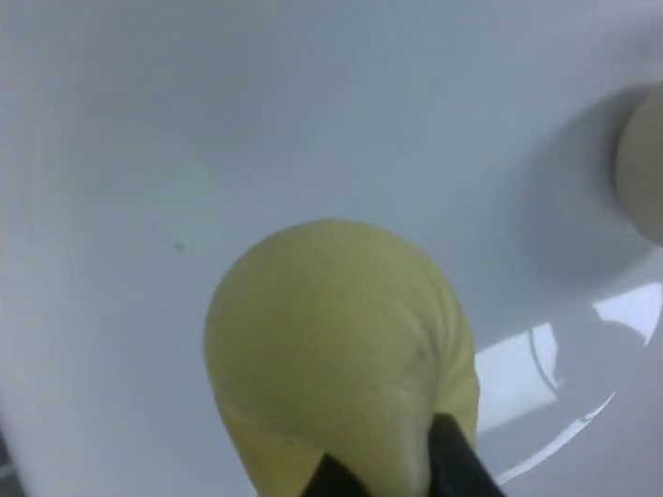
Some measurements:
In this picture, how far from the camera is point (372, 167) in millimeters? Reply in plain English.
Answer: The distance between the camera and point (372, 167) comes out to 213 millimeters.
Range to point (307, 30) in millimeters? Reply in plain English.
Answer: The distance from the camera to point (307, 30) is 198 millimeters.
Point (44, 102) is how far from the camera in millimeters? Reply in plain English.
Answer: The distance between the camera and point (44, 102) comes out to 177 millimeters.
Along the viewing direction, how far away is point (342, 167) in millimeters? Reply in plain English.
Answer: The distance between the camera and point (342, 167) comes out to 209 millimeters.
